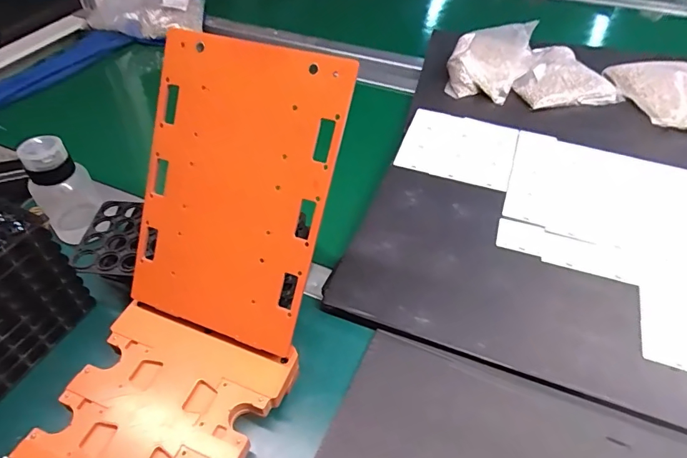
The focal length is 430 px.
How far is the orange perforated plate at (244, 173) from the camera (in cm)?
35.5
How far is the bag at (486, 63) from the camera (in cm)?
70.3
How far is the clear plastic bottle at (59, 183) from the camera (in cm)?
48.6
